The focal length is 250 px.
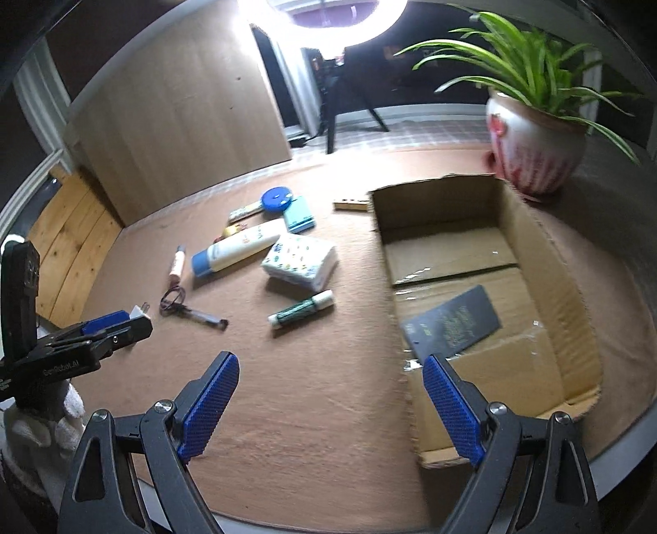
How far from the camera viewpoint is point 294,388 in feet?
0.757

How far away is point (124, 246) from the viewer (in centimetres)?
50.9

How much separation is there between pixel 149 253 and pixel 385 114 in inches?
24.60

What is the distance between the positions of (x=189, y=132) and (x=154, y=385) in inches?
19.46

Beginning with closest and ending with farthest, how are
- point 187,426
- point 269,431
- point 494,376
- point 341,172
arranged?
point 187,426 → point 494,376 → point 269,431 → point 341,172

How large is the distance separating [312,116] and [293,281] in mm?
430

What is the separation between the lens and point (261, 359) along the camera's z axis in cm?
25.5

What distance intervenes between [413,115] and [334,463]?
2.212ft

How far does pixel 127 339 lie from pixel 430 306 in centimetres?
27.4

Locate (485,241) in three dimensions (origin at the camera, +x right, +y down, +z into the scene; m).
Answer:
(0.185, -0.052, 0.256)

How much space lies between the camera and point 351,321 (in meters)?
0.255

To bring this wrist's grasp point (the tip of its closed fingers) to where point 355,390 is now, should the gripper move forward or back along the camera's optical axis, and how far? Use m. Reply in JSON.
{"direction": "forward", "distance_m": 0.088}

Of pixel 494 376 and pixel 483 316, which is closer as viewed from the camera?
pixel 494 376

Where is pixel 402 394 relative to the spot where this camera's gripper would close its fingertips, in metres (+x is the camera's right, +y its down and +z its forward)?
(0.063, 0.060, 0.075)

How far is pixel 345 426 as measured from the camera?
20.0cm

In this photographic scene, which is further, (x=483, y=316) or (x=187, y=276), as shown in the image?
(x=187, y=276)

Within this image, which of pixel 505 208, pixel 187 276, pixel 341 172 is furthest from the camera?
pixel 341 172

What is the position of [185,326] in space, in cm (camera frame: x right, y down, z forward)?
(-19.8, 5.6, 30.6)

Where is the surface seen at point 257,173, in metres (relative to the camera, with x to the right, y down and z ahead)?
(-0.153, -0.236, 0.485)

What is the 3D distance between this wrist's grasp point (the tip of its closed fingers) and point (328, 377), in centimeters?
11.3

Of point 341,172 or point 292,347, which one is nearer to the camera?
point 292,347

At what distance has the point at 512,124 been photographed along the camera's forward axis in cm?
20.5

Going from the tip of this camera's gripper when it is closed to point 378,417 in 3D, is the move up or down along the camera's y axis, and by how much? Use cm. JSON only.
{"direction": "down", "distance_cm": 7.9}

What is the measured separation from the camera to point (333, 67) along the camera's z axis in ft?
1.118

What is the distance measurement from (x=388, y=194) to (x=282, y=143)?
31.3 cm

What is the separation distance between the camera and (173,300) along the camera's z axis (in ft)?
1.110

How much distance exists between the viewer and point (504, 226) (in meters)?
0.246
